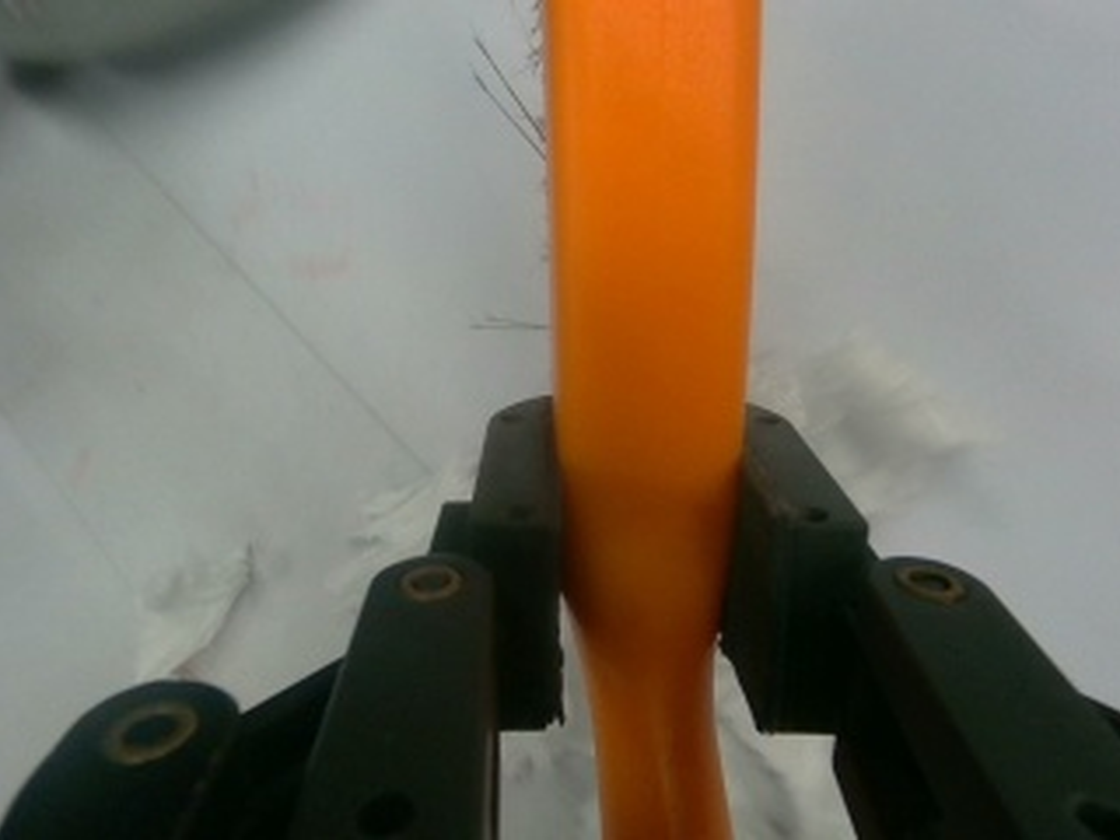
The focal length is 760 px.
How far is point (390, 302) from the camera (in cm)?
22.8
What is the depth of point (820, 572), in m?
0.076
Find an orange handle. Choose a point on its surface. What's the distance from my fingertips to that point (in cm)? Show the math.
Where the fingertips would meet: pixel (625, 463), depth ~ 11.2 cm
Orange handle: pixel (652, 61), depth ~ 7.7 cm
Ahead = object depth - fingertip depth = 7.7 - 11.2 = -3.5 cm
Right of the fingertips ~ 0.0 cm
Down from the fingertips ~ -4.3 cm
Straight-line distance = sqrt(ahead**2 + right**2 + down**2) = sqrt((-3.5)**2 + 0.0**2 + (-4.3)**2) = 5.5 cm
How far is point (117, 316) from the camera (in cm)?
25.2
